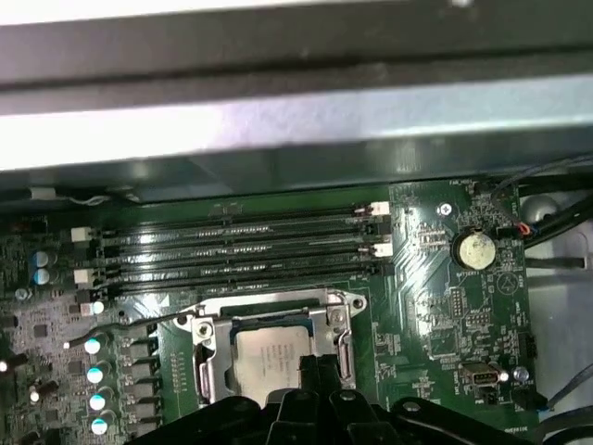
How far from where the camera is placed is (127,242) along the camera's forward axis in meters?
0.194

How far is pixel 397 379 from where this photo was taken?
201 millimetres

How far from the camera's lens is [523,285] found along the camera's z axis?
20.5cm

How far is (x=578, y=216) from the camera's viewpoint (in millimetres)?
212

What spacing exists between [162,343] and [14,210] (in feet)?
0.329

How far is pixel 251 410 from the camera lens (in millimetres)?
105

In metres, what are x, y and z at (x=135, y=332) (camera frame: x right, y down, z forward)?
(-0.083, 0.054, 0.189)

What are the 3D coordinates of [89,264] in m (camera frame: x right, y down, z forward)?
(-0.103, 0.019, 0.182)

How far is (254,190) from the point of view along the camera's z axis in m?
0.190

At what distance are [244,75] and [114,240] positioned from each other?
0.171m

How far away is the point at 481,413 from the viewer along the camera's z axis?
0.666ft

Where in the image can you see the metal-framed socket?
[206,348]

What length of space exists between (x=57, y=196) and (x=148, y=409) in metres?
0.116

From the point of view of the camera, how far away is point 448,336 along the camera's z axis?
203 millimetres

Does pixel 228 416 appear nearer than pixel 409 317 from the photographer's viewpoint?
Yes

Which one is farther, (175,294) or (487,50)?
(175,294)

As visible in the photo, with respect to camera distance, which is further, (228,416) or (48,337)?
(48,337)

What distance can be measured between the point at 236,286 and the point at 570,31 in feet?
0.568
